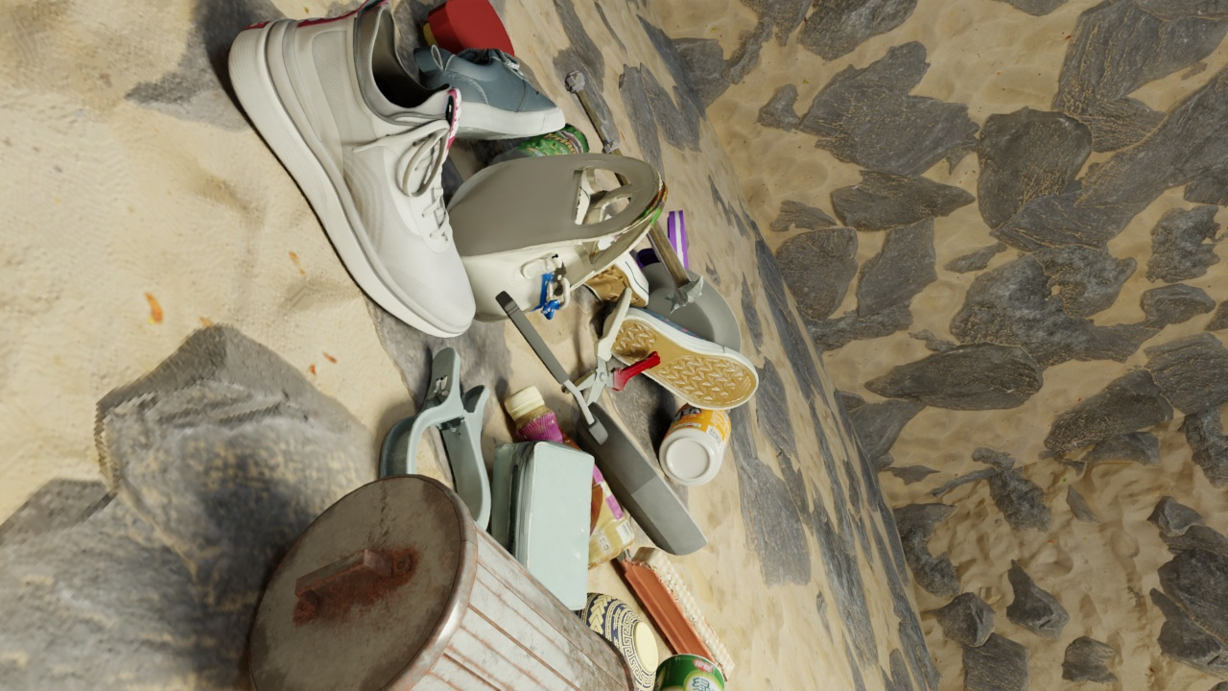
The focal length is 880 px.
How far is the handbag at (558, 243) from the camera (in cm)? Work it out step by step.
Edges: (447, 211), (661, 211)
True size parallel to the image plane ≈ 19.3 cm
Size in pixels = 661 - 447 = 214 px
Distance from the camera = focal length × true size / size in pixels = 880 × 19.3 / 214 = 79.4 cm
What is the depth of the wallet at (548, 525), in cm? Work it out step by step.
Edges: (577, 448), (567, 608)
True size parallel to the image plane ≈ 12.6 cm
Size in pixels = √((577 - 567)² + (608 - 448)²) = 160 px
Distance from the camera = focal length × true size / size in pixels = 880 × 12.6 / 160 = 69.3 cm
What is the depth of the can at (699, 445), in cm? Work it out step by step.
Edges: (704, 408), (682, 484)
True size parallel to the image plane ≈ 10.4 cm
Size in pixels = √((704 - 682)² + (484 - 408)²) = 79 px
Distance from the camera = focal length × true size / size in pixels = 880 × 10.4 / 79 = 115.8 cm
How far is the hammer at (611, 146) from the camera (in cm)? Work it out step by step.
Edges: (580, 72), (692, 303)
True size parallel to the image plane ≈ 31.1 cm
Size in pixels = √((692 - 580)² + (303 - 72)²) = 257 px
Distance from the camera = focal length × true size / size in pixels = 880 × 31.1 / 257 = 106.5 cm
